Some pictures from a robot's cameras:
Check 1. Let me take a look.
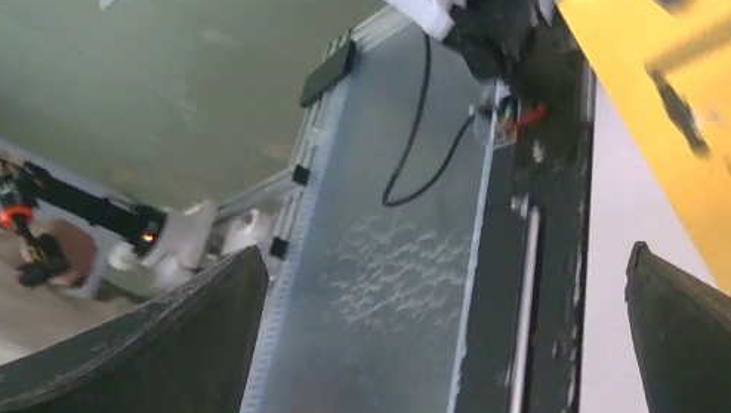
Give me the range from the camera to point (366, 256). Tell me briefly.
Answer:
That's 30.3 in.
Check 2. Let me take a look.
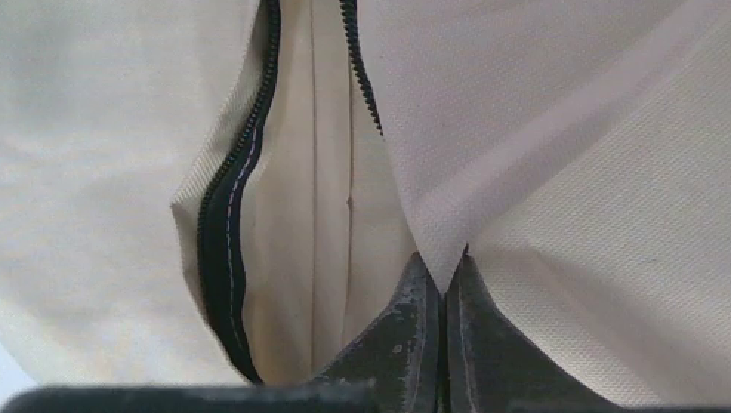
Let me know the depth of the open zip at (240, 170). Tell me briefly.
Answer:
I'd say 8.3 in.
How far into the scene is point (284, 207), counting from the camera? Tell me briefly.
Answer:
8.1 in or so.
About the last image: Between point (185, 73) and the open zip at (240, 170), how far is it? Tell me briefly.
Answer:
Around 1.5 in.
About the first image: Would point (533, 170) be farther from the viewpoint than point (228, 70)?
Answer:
nope
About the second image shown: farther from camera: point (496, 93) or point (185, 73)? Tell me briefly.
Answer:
Point (185, 73) lies farther out.
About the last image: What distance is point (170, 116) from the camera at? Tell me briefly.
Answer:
It's roughly 8.8 in from the lens.
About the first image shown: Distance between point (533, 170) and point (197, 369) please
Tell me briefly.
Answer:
Estimated: 20.5 in.
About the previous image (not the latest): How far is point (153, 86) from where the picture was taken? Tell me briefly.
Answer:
Around 80.7 in.
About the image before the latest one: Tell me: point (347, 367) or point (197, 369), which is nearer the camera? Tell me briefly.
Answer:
It's point (197, 369).
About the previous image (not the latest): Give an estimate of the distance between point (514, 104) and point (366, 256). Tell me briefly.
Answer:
Roughly 9.9 in in a straight line.
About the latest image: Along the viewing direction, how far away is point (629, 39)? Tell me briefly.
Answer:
It's about 6.3 in away.
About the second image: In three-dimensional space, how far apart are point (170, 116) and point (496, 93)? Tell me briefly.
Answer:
Close to 4.5 in.
